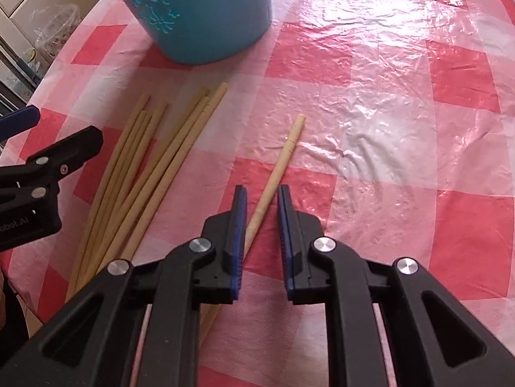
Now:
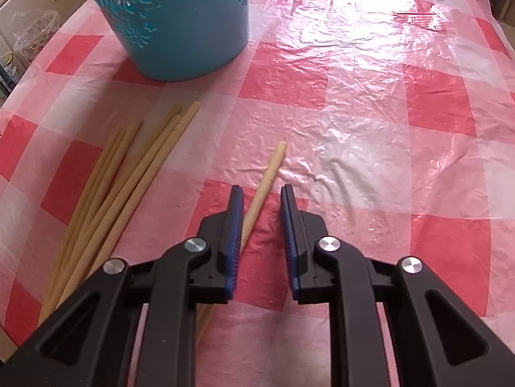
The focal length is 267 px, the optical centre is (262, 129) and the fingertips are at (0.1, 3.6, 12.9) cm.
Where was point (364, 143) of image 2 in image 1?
[390, 119]
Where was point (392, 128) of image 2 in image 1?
[417, 103]
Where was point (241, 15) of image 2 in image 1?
out of view
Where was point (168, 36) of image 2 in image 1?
[192, 20]
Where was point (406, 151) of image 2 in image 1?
[431, 126]
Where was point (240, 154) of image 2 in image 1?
[268, 132]
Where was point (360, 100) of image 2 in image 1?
[385, 77]
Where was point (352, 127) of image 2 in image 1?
[378, 103]
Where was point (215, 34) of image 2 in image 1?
[238, 17]
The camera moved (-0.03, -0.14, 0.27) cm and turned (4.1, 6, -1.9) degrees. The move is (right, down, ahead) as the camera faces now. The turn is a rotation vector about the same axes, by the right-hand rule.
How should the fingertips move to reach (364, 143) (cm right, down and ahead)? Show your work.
In image 1: (390, 119)
Lens distortion: too large to triangulate
Depth ~ 14.4 cm
Right of the camera ~ 5.8 cm
Down from the camera ~ 0.8 cm
From the fingertips = (right, down, depth) - fingertips = (5.8, 0.8, 14.4) - (0.1, 3.6, 12.9) = (5.7, -2.8, 1.5) cm
Between the fingers? no
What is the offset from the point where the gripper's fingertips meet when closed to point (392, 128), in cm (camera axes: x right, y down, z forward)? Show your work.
In image 1: (417, 103)
Lens distortion: too large to triangulate
Depth ~ 14.8 cm
Right of the camera ~ 7.8 cm
Down from the camera ~ -0.1 cm
From the fingertips = (right, down, depth) - fingertips = (7.8, -0.1, 14.8) - (0.1, 3.6, 12.9) = (7.7, -3.7, 1.9) cm
Between the fingers? no
